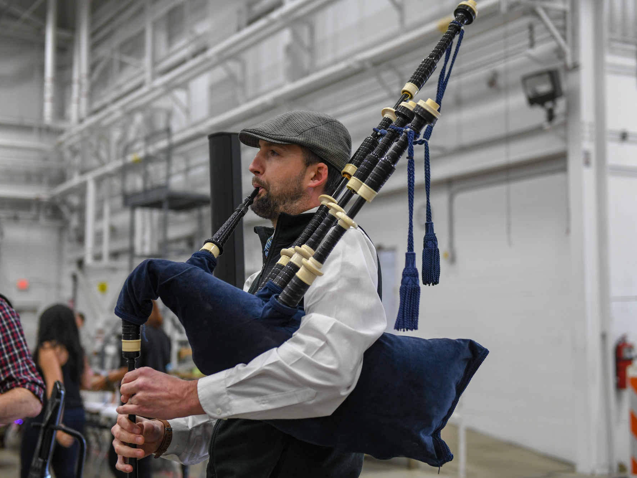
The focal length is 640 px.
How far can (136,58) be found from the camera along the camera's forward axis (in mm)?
11680

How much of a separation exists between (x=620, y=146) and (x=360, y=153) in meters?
5.02

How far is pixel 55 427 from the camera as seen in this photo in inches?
85.1

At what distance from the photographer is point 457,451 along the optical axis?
5.97 meters

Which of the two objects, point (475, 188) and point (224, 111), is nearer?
point (475, 188)

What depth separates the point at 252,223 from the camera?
800cm

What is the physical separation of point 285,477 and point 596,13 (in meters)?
5.42

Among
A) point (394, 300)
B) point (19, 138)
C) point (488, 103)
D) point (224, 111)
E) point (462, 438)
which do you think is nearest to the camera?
point (462, 438)

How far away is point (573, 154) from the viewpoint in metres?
5.39

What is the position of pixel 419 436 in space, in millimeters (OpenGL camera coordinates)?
(172, -338, -1097)

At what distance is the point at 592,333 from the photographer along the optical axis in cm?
524

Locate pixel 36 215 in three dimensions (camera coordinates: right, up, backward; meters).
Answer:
(-6.22, 0.52, -14.07)

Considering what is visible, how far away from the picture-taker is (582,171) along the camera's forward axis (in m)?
5.28

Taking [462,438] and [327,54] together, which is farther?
[327,54]

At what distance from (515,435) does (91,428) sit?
4405 mm

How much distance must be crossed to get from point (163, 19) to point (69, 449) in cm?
884

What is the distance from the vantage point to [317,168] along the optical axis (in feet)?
4.56

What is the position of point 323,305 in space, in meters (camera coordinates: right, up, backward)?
(0.01, -0.11, -1.06)

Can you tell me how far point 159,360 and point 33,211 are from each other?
1100 cm

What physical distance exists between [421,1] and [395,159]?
239 inches

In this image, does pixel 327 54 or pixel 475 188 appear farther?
pixel 327 54

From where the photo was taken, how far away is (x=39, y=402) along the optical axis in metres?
2.02

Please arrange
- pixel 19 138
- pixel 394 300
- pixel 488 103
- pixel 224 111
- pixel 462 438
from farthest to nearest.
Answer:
pixel 19 138 > pixel 224 111 > pixel 394 300 > pixel 488 103 > pixel 462 438
